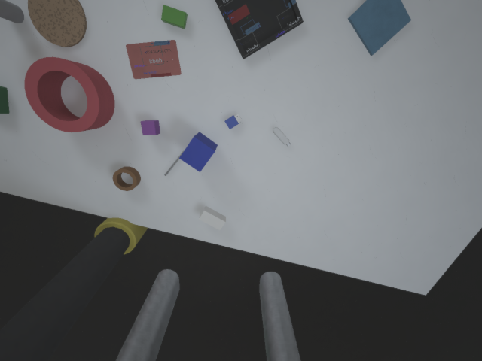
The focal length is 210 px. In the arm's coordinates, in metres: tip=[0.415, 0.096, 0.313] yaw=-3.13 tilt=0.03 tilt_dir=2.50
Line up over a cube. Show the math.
Cube: pixel (150, 127)
Going straight down, the gripper lands at: (229, 158)
Error right in the image ≈ -0.145 m
Error up in the image ≈ 0.062 m
Image right, in the arm's axes = (cos(yaw), sin(yaw)) = (cos(-3.13), sin(-3.13)) = (-1.000, -0.012)
Image up, in the arm's axes = (-sin(yaw), cos(yaw)) = (0.012, -1.000)
Move = error right × image right + error up × image up = -0.145 × (-1.000, -0.012) + 0.062 × (0.012, -1.000) = (0.146, -0.060) m
Goal = tip + move = (0.415, 0.096) + (0.146, -0.060) = (0.561, 0.036) m
Distance to move = √(0.146² + (-0.060)²) = 0.158 m
Lined up already (within 0.02 m)? 0.158 ≥ 0.02, so no
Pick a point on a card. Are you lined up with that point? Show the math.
Card: pixel (154, 59)
Going straight down, the gripper lands at: (229, 158)
Error right in the image ≈ -0.134 m
Error up in the image ≈ 0.175 m
Image right, in the arm's axes = (cos(yaw), sin(yaw)) = (cos(-3.13), sin(-3.13)) = (-1.000, -0.012)
Image up, in the arm's axes = (-sin(yaw), cos(yaw)) = (0.012, -1.000)
Move = error right × image right + error up × image up = -0.134 × (-1.000, -0.012) + 0.175 × (0.012, -1.000) = (0.136, -0.173) m
Goal = tip + move = (0.415, 0.096) + (0.136, -0.173) = (0.551, -0.077) m
Distance to move = √(0.136² + (-0.173)²) = 0.220 m
Lined up (within 0.02 m)? 0.220 ≥ 0.02, so no
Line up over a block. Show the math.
Block: pixel (199, 151)
Going straight down, the gripper lands at: (229, 158)
Error right in the image ≈ -0.052 m
Error up in the image ≈ 0.028 m
Image right, in the arm's axes = (cos(yaw), sin(yaw)) = (cos(-3.13), sin(-3.13)) = (-1.000, -0.012)
Image up, in the arm's axes = (-sin(yaw), cos(yaw)) = (0.012, -1.000)
Move = error right × image right + error up × image up = -0.052 × (-1.000, -0.012) + 0.028 × (0.012, -1.000) = (0.052, -0.027) m
Goal = tip + move = (0.415, 0.096) + (0.052, -0.027) = (0.467, 0.069) m
Distance to move = √(0.052² + (-0.027)²) = 0.059 m
Lined up already (within 0.02 m)? 0.059 ≥ 0.02, so no
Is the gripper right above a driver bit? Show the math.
Driver bit: pixel (173, 165)
Going straight down, the gripper lands at: (229, 158)
Error right in the image ≈ -0.114 m
Error up in the image ≈ -0.015 m
Image right, in the arm's axes = (cos(yaw), sin(yaw)) = (cos(-3.13), sin(-3.13)) = (-1.000, -0.012)
Image up, in the arm's axes = (-sin(yaw), cos(yaw)) = (0.012, -1.000)
Move = error right × image right + error up × image up = -0.114 × (-1.000, -0.012) + (-0.015) × (0.012, -1.000) = (0.114, 0.016) m
Goal = tip + move = (0.415, 0.096) + (0.114, 0.016) = (0.529, 0.112) m
Distance to move = √(0.114² + 0.016²) = 0.115 m
Lined up (within 0.02 m)? 0.115 ≥ 0.02, so no
